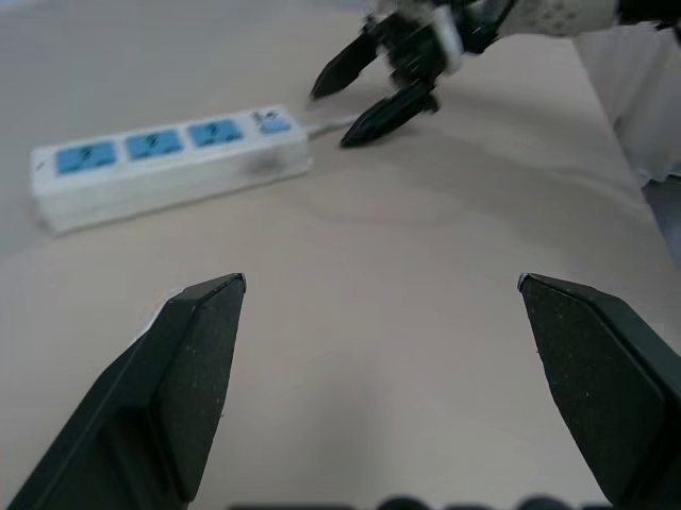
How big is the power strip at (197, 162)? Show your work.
Actual span ≈ 17.4 cm
Endpoints: (33, 193), (306, 143)
Span in the image = sqrt((306 - 33)^2 + (193 - 143)^2) = 278 px
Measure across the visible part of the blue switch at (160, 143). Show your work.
Actual span ≈ 3.4 cm
Endpoints: (128, 149), (179, 140)
Span in the image = sqrt((179 - 128)^2 + (149 - 140)^2) = 52 px
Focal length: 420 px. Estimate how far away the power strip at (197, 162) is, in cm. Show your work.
Distance from the camera = focal length * actual span / span in the image = 420 * 17.4 / 278 = 26.3 cm
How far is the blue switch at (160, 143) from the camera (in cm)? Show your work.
Distance from the camera = focal length * actual span / span in the image = 420 * 3.4 / 52 = 27.5 cm
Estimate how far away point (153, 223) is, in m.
0.269
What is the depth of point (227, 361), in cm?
8.9
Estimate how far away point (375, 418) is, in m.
0.181
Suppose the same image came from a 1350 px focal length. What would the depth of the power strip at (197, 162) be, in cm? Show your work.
Distance from the camera = focal length * actual span / span in the image = 1350 * 17.4 / 278 = 84.5 cm
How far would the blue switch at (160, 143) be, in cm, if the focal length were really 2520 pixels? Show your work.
Distance from the camera = focal length * actual span / span in the image = 2520 * 3.4 / 52 = 164.8 cm
